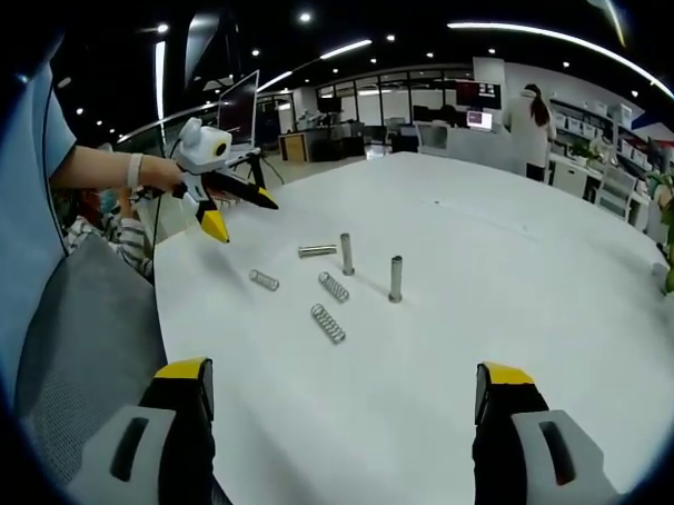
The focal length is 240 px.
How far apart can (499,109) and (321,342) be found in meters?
3.535

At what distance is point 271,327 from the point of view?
0.255 m

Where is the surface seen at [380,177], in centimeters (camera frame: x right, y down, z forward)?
(14.2, -24.4, 73.0)

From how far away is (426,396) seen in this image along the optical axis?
165 millimetres

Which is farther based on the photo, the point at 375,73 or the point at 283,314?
the point at 375,73

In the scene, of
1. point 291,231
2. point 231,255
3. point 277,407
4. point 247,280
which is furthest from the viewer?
point 291,231

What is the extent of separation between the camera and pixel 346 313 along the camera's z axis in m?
0.264

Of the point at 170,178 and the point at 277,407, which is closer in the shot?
the point at 277,407

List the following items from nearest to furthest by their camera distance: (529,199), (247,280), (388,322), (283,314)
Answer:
1. (388,322)
2. (283,314)
3. (247,280)
4. (529,199)

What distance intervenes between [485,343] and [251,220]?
525mm

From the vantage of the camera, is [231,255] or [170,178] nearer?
[170,178]

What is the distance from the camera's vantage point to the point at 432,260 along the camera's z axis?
12.92 inches

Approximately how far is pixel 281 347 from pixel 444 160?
3.337ft

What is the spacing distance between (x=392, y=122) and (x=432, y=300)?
5.754 m

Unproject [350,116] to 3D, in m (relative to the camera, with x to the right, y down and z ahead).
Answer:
(0.345, -3.497, 5.319)

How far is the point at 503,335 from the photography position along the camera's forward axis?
0.198 meters

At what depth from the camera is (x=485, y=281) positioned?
27.2 centimetres

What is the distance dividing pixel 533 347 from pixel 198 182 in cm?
47.0

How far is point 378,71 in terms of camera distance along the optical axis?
4.495 m

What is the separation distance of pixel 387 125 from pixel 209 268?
5.640 m

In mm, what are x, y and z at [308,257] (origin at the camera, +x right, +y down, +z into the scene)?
(-45, 8, 373)

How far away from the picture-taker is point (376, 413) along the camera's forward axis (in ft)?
0.524

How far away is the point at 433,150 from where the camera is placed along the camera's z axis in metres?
2.369
